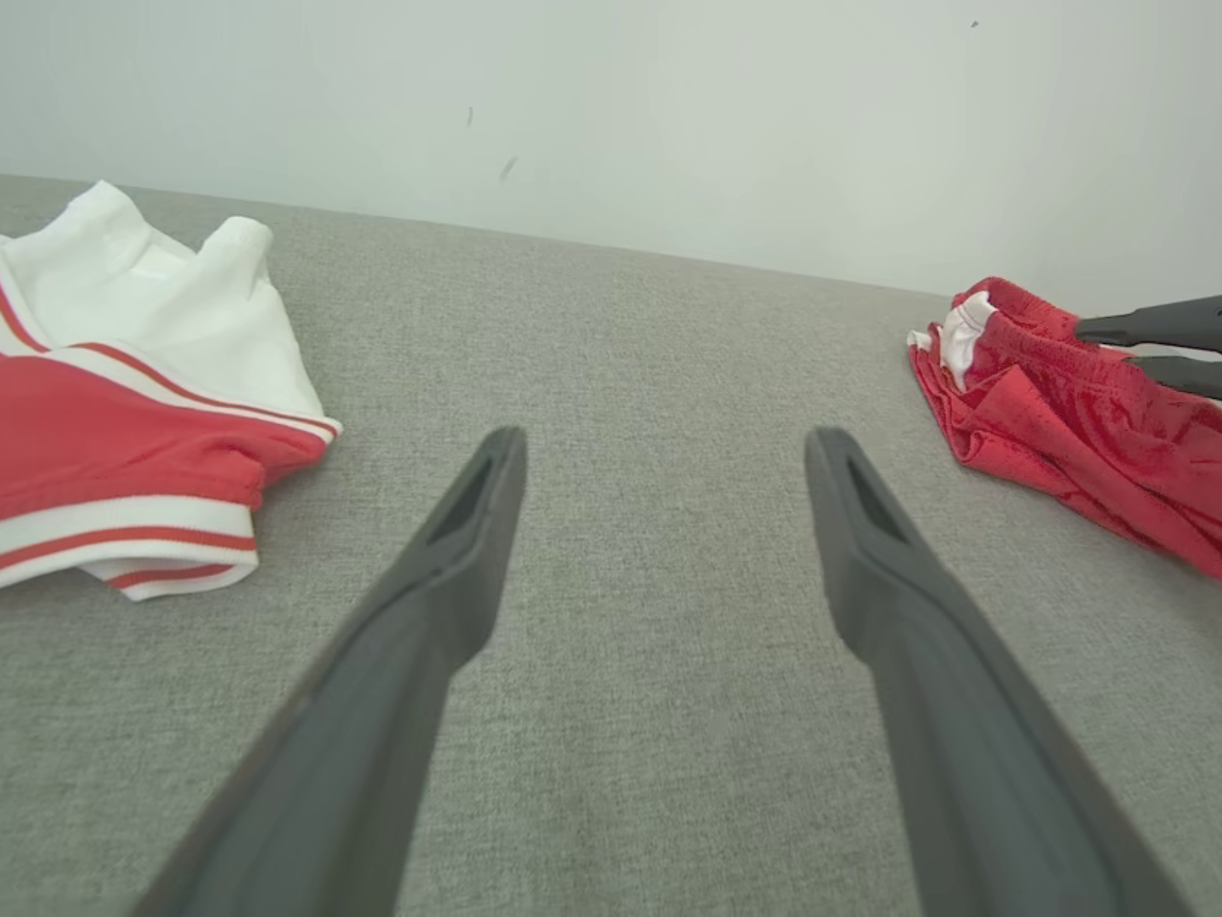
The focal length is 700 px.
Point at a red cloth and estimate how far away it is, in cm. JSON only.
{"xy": [1059, 423], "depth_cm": 31.0}
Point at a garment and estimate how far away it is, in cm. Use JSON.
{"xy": [25, 405], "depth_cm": 18.0}
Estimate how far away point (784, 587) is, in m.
0.24
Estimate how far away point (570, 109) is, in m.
0.52
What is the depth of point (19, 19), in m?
0.39
